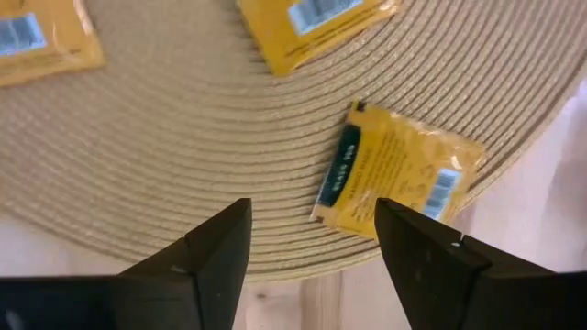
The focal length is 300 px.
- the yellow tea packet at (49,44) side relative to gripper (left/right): left
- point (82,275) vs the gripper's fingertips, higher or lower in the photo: lower
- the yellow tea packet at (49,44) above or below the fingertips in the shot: above
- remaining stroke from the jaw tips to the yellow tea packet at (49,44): 0.033 metres
